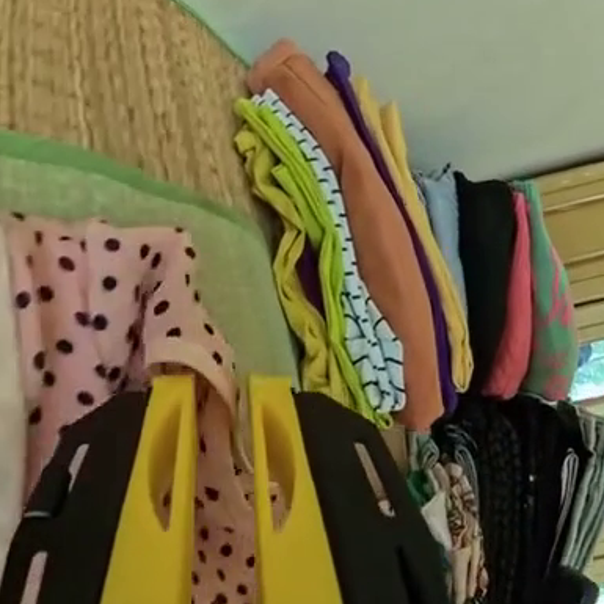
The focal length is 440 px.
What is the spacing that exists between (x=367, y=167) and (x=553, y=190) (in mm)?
1044

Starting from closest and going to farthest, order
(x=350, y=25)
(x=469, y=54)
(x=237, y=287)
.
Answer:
1. (x=237, y=287)
2. (x=350, y=25)
3. (x=469, y=54)

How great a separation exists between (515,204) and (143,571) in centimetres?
85.1

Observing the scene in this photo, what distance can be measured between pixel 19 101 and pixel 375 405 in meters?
0.345

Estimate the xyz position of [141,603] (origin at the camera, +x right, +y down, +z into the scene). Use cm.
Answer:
(-2.4, 4.7, 5.6)

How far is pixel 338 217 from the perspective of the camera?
1.406 ft

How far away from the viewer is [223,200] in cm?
36.8

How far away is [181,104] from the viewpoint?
0.353 m

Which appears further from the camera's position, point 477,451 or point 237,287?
point 477,451

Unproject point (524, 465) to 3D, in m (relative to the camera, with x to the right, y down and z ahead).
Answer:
(0.435, 0.284, 0.757)

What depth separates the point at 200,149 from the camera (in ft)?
1.177

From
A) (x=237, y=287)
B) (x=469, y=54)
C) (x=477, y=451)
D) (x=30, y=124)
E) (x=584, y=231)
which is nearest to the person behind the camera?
(x=30, y=124)

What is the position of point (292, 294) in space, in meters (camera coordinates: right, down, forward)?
(-0.008, -0.008, 0.408)

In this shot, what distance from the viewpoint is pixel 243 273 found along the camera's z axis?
13.92 inches

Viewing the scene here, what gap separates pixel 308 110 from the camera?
439mm

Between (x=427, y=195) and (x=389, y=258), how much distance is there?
43.5 cm

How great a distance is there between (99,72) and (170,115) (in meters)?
0.080

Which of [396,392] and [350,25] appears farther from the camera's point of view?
[350,25]

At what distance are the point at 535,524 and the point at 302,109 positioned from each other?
808 millimetres

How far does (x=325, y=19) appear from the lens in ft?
1.645

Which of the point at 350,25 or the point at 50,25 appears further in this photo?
the point at 350,25

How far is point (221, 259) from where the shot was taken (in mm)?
330

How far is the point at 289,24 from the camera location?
49.2 cm
